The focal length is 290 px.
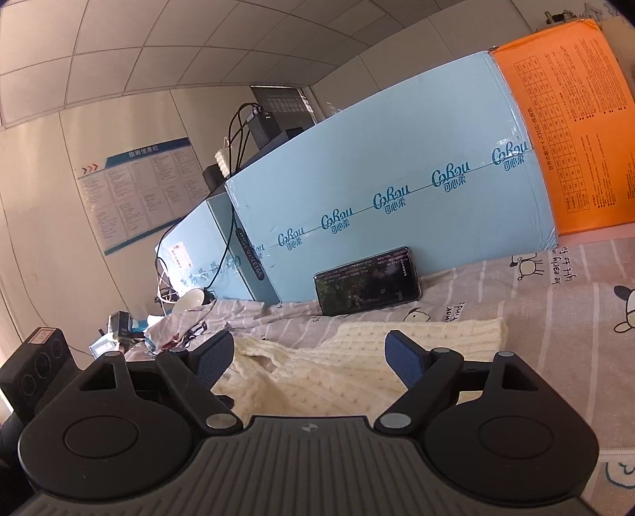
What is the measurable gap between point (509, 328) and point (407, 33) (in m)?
4.336

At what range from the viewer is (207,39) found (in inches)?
77.10

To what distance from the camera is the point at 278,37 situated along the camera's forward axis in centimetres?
241.4

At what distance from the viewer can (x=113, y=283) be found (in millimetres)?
1904

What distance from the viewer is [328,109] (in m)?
4.091

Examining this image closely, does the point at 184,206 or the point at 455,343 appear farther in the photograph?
the point at 184,206

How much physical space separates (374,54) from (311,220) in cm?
420.4

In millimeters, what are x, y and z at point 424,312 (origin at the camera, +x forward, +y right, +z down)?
(300, 126, 52)

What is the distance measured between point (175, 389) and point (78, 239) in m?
2.391

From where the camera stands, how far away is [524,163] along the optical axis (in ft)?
0.923

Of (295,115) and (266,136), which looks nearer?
(266,136)

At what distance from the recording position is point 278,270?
51.7 cm

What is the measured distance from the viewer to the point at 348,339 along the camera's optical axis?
0.327m

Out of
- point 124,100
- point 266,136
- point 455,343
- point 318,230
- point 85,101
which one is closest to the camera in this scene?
point 455,343

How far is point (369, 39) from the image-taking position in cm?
307.6

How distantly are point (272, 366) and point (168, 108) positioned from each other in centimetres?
300.6

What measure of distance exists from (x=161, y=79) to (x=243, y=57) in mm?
910

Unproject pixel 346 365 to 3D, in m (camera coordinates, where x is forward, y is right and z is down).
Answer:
(0.288, 0.040, 0.103)

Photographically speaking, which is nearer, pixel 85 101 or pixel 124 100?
pixel 85 101

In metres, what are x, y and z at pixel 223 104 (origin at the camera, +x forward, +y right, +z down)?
(2.973, -0.964, -1.848)

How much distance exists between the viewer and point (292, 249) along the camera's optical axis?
1.596 feet

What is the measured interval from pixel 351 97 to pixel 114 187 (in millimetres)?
3400

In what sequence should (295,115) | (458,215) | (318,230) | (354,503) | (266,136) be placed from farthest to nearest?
(295,115), (266,136), (318,230), (458,215), (354,503)
